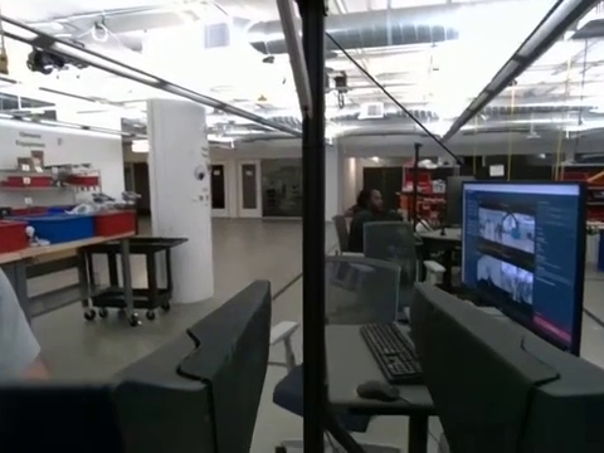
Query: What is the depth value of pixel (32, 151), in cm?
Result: 522.5 cm
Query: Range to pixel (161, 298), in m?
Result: 4.519 m
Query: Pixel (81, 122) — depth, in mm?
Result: 5345 mm
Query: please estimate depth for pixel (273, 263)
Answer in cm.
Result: 561.4 cm
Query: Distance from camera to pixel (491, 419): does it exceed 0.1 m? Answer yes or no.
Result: No
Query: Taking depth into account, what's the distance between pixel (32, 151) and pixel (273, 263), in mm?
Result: 3434 mm
